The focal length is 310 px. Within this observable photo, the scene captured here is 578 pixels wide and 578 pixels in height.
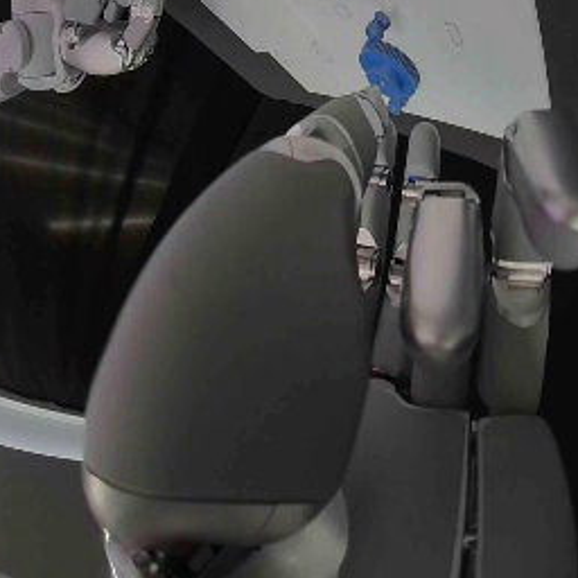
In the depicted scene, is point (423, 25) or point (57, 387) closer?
point (423, 25)

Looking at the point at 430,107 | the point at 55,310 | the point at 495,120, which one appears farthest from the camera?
the point at 55,310

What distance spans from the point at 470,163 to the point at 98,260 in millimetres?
1246

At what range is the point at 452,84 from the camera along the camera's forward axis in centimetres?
20.4

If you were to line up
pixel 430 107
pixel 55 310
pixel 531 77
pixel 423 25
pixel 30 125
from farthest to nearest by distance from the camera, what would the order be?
pixel 55 310 > pixel 30 125 > pixel 430 107 > pixel 423 25 > pixel 531 77

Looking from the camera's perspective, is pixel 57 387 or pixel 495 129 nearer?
pixel 495 129

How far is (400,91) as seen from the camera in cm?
23.4

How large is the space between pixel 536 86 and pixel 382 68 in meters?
0.130

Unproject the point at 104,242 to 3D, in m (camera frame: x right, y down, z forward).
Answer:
(-0.719, -0.115, 1.062)

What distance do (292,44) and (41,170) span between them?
3.194ft

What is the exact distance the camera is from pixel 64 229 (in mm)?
938

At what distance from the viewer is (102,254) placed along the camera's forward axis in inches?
42.43

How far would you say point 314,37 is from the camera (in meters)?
0.271

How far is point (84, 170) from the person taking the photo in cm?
88.8

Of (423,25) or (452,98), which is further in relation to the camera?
(452,98)

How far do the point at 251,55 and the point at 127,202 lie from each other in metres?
0.788

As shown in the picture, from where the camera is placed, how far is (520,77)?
0.477ft

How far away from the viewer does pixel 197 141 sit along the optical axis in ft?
3.535

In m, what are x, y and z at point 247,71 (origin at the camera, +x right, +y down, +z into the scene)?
(-0.098, -0.382, 0.591)

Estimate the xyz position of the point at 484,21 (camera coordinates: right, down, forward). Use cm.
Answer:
(11.9, -12.3, 12.7)

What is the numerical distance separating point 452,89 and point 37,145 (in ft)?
3.739

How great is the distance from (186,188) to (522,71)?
118.0 cm

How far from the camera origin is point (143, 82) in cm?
85.8
